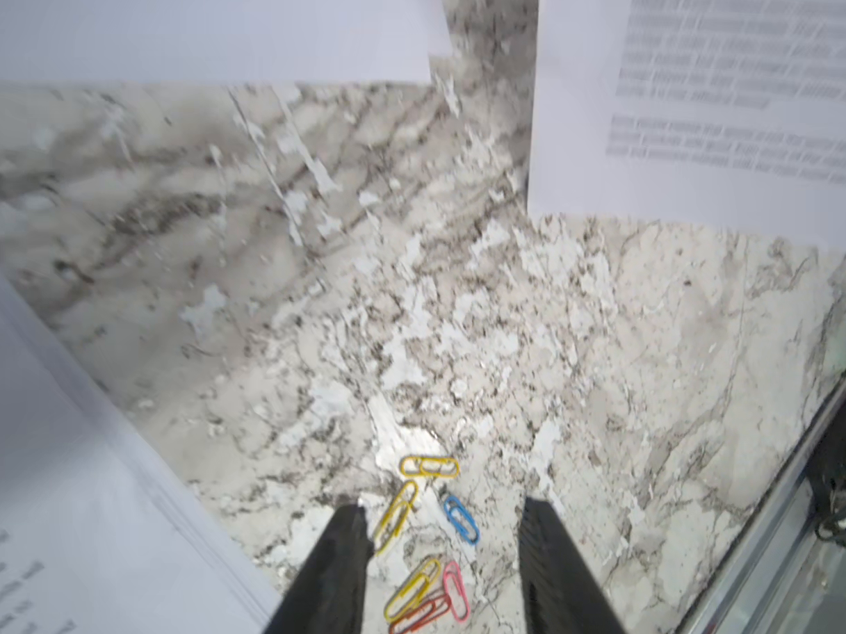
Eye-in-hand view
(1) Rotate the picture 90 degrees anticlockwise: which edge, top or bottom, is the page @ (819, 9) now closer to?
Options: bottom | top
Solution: top
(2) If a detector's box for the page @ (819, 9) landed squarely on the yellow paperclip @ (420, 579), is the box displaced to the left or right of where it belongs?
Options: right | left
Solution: left
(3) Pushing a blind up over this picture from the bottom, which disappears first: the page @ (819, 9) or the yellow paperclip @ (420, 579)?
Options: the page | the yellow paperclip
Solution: the yellow paperclip
